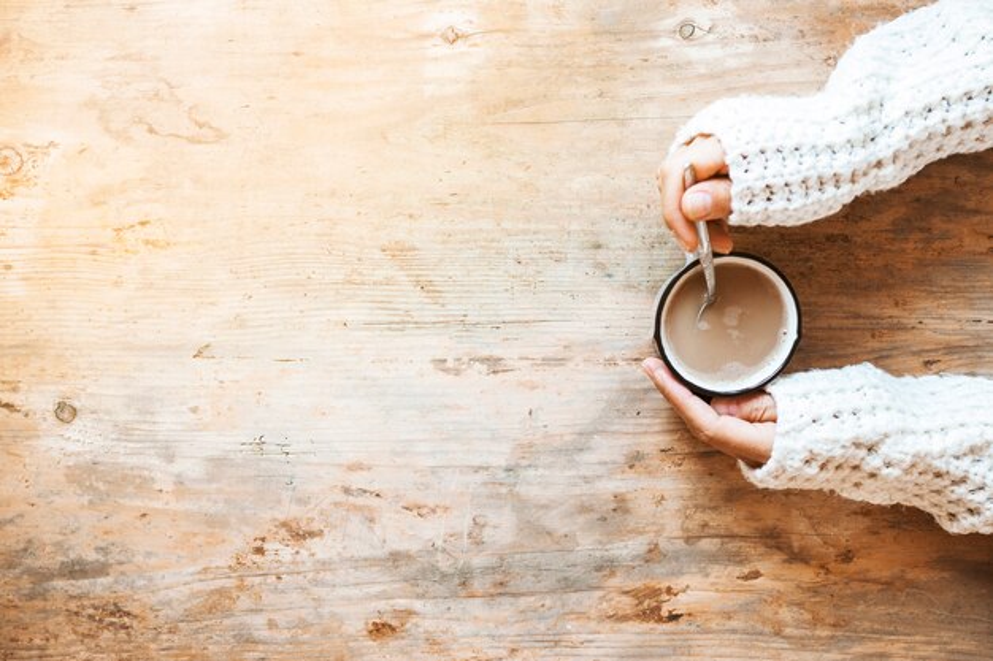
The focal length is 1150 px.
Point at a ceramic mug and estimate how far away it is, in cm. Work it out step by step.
Location: (773, 355)
Edge pixels: (659, 352), (798, 306)
Span in the image = sqrt((798 - 659)**2 + (352 - 306)**2) = 146 px
True span ~ 9.1 cm
Distance = focal length * true span / span in the image = 1150 * 9.1 / 146 = 71.7 cm
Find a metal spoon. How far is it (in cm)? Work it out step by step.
Location: (701, 248)
Edge pixels: (690, 164), (698, 324)
Span in the image = sqrt((698 - 690)**2 + (324 - 164)**2) = 160 px
True span ~ 9.7 cm
Distance = focal length * true span / span in the image = 1150 * 9.7 / 160 = 69.7 cm
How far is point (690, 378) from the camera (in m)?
0.72
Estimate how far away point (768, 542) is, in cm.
77.1
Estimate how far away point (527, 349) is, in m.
0.77
